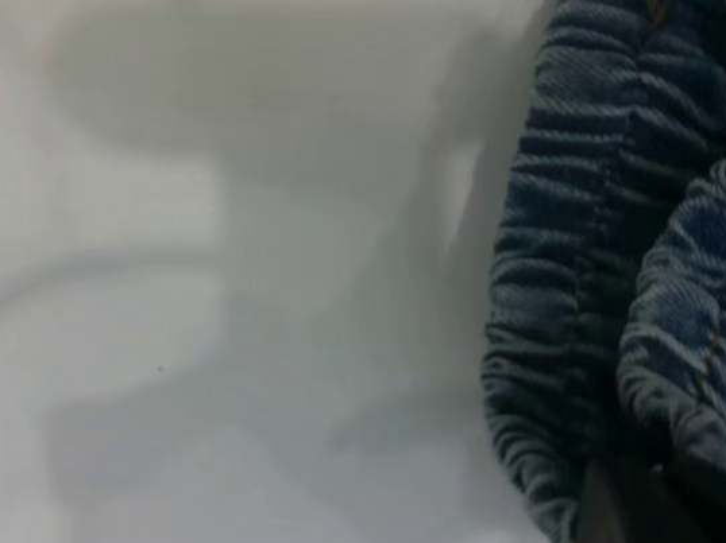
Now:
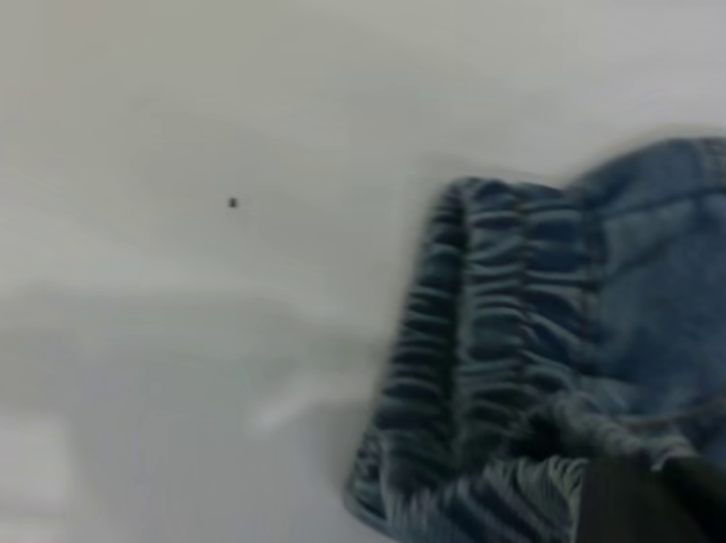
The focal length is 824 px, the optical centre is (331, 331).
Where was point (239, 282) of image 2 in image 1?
out of view
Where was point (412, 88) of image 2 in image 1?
out of view
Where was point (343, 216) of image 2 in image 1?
out of view
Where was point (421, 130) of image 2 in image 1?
out of view
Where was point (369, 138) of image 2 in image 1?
out of view
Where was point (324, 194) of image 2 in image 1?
out of view
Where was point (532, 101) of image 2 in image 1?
out of view
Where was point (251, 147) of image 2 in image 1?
out of view
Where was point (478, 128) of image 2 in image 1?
out of view
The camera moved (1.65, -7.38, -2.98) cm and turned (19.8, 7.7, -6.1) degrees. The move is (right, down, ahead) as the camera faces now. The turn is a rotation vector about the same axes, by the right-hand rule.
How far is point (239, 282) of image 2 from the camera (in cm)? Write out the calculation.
In image 1: out of view, so can't triangulate
Depth by eye ≈ 33.5 cm
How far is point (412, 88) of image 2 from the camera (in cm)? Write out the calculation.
In image 1: out of view, so can't triangulate
Depth by eye ≈ 38.2 cm
